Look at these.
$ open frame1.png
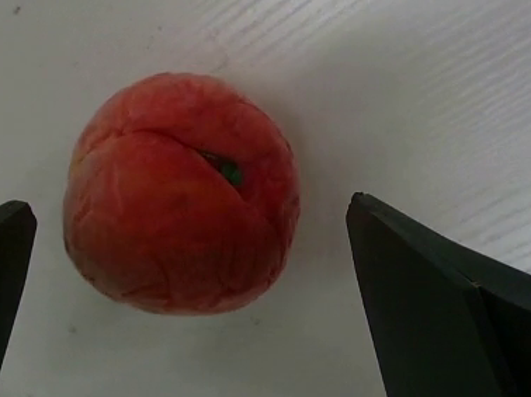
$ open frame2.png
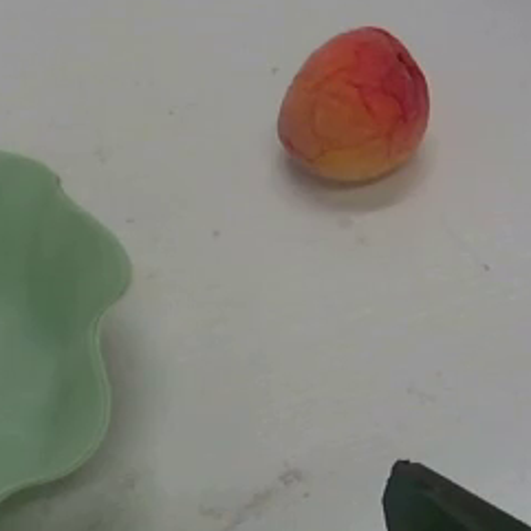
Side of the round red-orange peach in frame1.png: left.
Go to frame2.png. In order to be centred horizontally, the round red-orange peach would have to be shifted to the left.
